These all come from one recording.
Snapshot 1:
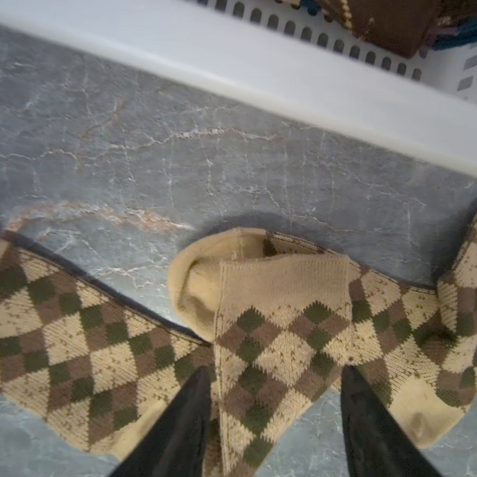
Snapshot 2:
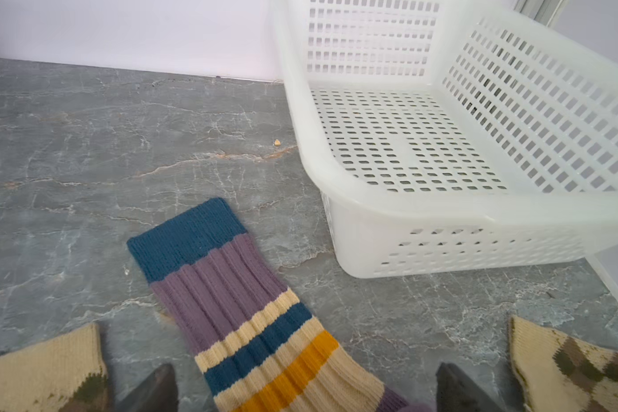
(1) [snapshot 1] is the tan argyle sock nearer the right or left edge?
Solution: Left
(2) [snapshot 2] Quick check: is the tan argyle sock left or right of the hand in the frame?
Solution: Right
